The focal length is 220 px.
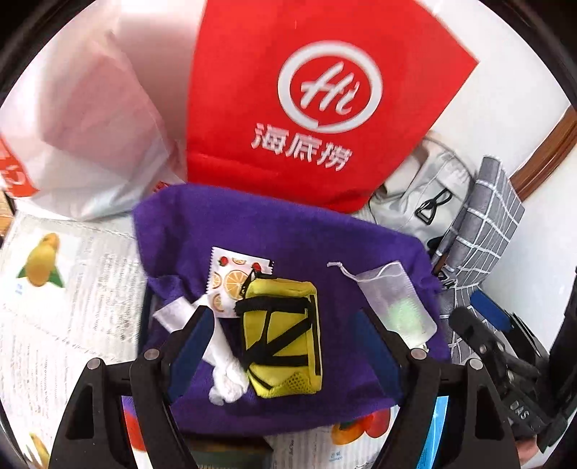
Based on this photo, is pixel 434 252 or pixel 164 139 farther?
pixel 434 252

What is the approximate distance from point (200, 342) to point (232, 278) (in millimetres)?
106

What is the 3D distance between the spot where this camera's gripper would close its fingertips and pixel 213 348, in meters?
0.070

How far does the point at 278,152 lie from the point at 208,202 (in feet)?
0.271

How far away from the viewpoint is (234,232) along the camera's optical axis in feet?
0.706

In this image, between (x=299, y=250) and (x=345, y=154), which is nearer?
(x=345, y=154)

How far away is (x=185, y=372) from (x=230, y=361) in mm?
87

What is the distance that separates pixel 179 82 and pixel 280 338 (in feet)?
0.843

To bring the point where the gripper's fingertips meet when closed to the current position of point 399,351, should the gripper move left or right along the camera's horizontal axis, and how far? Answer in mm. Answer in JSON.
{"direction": "right", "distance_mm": 45}

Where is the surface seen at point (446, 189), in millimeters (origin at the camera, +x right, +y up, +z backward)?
(225, 85, -239)

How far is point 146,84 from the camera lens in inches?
5.44

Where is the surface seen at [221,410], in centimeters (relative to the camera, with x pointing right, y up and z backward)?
(-5.0, -12.5, -13.6)

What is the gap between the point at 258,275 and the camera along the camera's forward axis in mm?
207

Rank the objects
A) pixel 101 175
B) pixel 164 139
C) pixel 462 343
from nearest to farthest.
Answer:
pixel 101 175
pixel 164 139
pixel 462 343

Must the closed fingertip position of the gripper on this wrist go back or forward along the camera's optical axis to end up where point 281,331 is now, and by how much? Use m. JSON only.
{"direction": "forward", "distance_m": 0.045}

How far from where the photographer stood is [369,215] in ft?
1.076

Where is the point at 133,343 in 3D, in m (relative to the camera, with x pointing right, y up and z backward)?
(-0.130, -0.080, -0.146)

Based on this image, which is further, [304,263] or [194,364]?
[304,263]

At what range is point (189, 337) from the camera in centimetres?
8.1

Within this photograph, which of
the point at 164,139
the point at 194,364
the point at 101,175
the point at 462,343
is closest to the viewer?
the point at 194,364

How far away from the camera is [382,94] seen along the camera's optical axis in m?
0.137

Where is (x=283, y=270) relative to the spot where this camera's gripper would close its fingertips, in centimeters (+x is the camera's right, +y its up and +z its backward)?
(-0.1, 1.5, -9.5)

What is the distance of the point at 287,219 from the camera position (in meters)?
0.231

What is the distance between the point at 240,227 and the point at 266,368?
0.133 meters

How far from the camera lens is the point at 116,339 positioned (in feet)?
0.462

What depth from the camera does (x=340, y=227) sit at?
25.1cm

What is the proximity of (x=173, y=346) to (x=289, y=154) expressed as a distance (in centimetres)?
18.7
